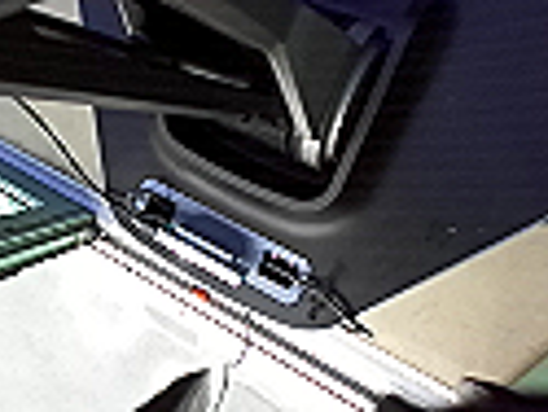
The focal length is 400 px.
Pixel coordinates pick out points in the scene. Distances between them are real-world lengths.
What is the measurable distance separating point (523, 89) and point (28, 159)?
43.77 inches

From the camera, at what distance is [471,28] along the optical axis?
1.030 ft

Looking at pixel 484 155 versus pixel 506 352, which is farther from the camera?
pixel 506 352

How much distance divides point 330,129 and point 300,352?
64.1cm

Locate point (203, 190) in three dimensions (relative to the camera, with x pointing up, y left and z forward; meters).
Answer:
(0.018, 0.084, 0.475)

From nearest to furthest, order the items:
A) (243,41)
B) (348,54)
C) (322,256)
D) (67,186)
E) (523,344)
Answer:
(243,41), (348,54), (322,256), (523,344), (67,186)

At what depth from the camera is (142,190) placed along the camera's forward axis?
514mm

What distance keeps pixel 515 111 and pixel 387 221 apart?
0.458 feet

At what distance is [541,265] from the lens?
0.61 metres

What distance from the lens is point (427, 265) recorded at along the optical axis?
0.38 metres

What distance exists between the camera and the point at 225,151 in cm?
45.5

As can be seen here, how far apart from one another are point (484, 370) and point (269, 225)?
556 mm

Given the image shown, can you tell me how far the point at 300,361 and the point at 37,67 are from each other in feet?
2.60

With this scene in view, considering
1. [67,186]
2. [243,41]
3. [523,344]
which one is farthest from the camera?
[67,186]

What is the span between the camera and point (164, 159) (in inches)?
19.37

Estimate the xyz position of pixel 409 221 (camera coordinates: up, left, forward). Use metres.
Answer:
(-0.014, -0.128, 0.371)

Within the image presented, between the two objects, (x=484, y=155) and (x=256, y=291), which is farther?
(x=256, y=291)

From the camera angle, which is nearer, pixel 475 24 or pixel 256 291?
pixel 475 24

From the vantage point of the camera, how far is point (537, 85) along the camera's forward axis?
306 millimetres

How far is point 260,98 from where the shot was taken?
27.2 centimetres

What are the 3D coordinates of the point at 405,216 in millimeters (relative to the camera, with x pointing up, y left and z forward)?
(-10, -124, 372)

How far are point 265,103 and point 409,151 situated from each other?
151 millimetres

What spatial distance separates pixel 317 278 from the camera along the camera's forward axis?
1.409 feet
